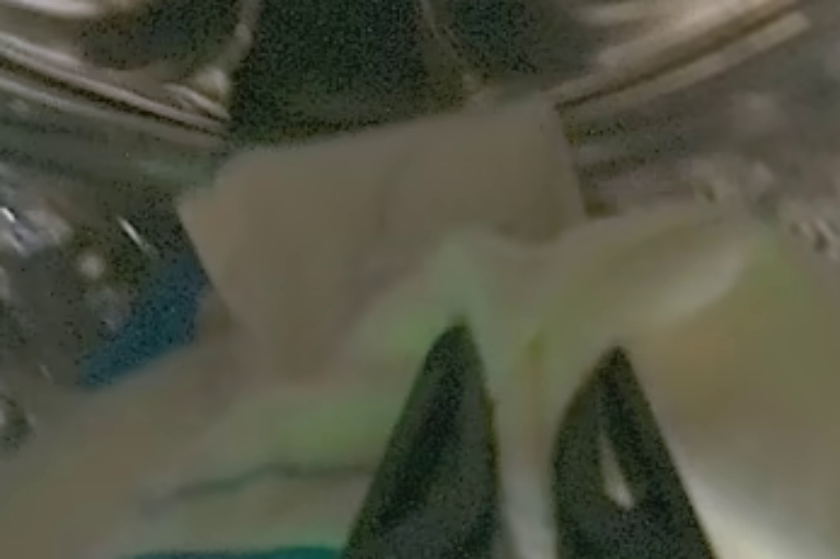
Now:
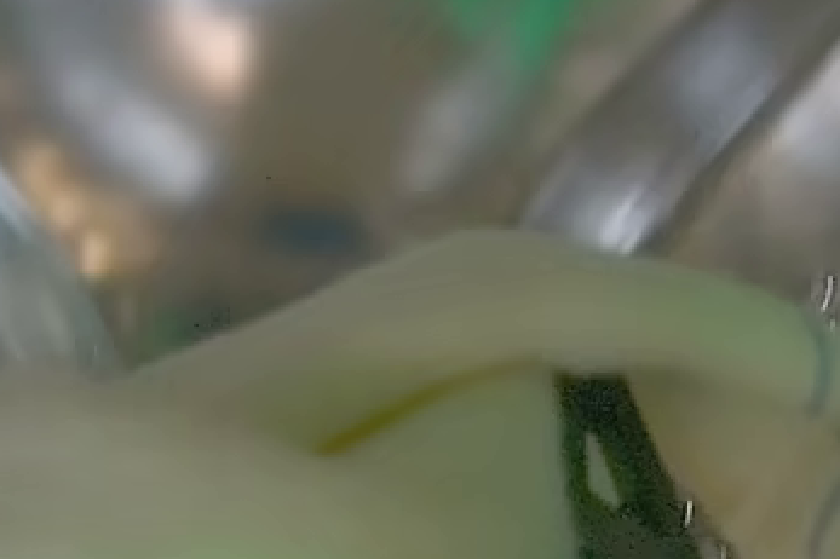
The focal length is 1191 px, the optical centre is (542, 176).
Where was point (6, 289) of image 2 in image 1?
out of view
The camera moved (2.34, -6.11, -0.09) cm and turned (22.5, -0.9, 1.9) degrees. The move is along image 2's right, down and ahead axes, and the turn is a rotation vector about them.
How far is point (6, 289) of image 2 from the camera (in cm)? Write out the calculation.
In image 1: out of view, so can't triangulate
Depth ≈ 25.9 cm
